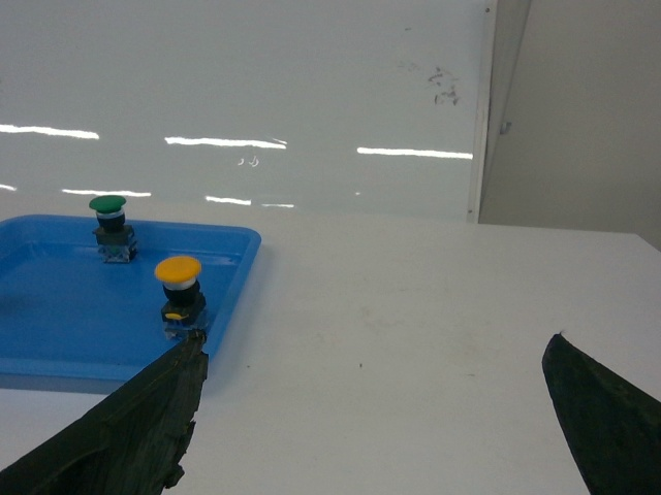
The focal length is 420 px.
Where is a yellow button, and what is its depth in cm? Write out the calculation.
Location: (178, 268)
Endpoints: (155, 269), (200, 269)
Size in pixels = 200 - 155 = 45 px
True size ~ 3.9 cm
Depth = focal length * true size / size in pixels = 420 * 3.9 / 45 = 36.4 cm
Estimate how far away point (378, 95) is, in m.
0.66
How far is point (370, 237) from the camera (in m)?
0.60
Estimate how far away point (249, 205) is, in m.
0.68
